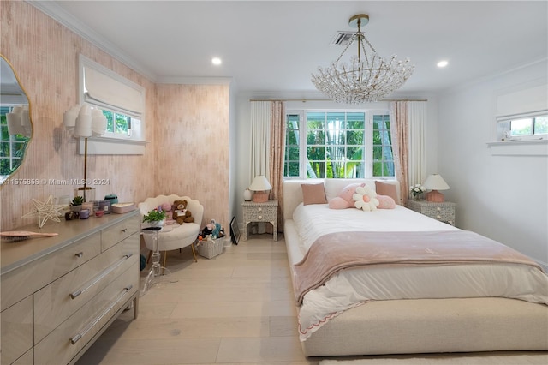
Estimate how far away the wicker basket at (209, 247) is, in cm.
328.7
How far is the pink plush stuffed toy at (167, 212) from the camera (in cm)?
328.1
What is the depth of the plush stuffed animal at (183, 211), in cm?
327.7
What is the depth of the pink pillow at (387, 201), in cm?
353.7
